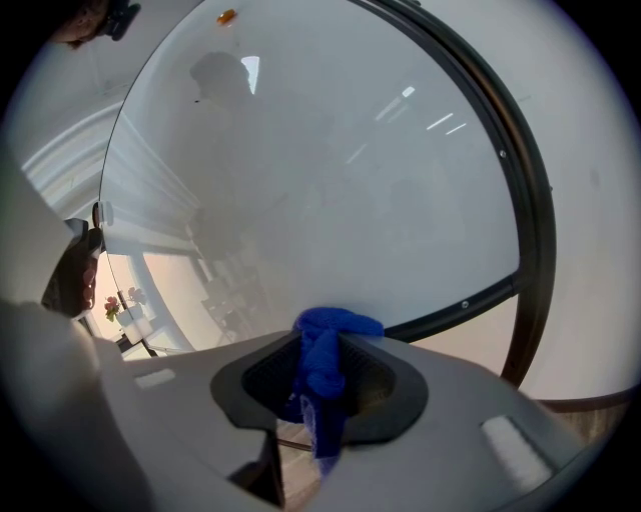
The depth of the cloth near (326, 353) is 0.093 m.
Measured from the camera, the point at (271, 173) is 0.099 m away.
The z-distance from the camera to the point at (369, 140) is 0.081 m.
